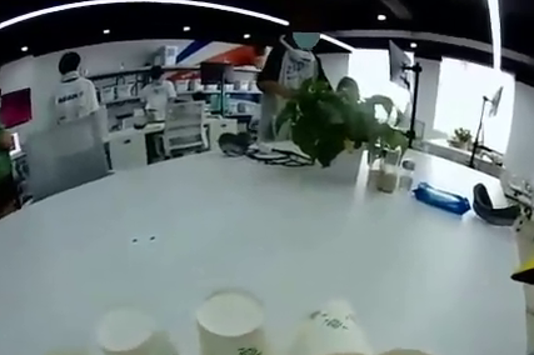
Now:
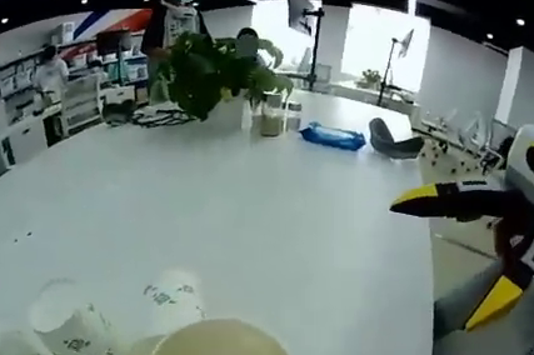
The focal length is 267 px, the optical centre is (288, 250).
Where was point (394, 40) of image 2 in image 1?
[485, 98]
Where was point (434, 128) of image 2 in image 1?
[520, 192]
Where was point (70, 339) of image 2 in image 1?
[244, 345]
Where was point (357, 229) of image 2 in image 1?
[468, 288]
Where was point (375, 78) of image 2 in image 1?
[466, 137]
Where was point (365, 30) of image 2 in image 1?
[455, 85]
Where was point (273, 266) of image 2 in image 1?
[404, 312]
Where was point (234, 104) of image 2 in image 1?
[354, 156]
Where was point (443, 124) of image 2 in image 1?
[528, 188]
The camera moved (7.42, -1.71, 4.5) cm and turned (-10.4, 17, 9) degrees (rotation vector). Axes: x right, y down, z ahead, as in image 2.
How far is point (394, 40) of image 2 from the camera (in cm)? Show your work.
Match in image 1: (485, 98)
Lens distortion: too large to triangulate
Estimated depth ~ 200.8 cm
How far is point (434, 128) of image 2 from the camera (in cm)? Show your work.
Match in image 1: (520, 192)
Lens distortion: too large to triangulate
Estimated depth ~ 368.1 cm
